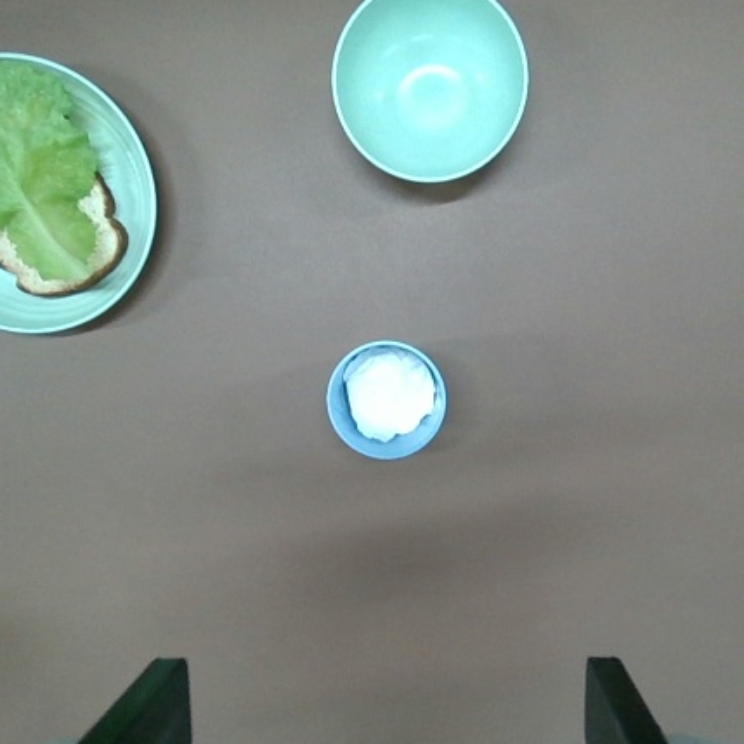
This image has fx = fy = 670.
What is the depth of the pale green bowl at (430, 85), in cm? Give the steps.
Actual size ≈ 13.6 cm
Edge pixels: (332, 89), (528, 89)
Size in the image = 528 - 332 = 196 px
Distance from the camera = focal length * actual size / size in the image = 670 * 13.6 / 196 = 46.5 cm
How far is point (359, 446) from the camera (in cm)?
50.6
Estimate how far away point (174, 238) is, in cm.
52.2
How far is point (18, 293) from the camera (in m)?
0.521
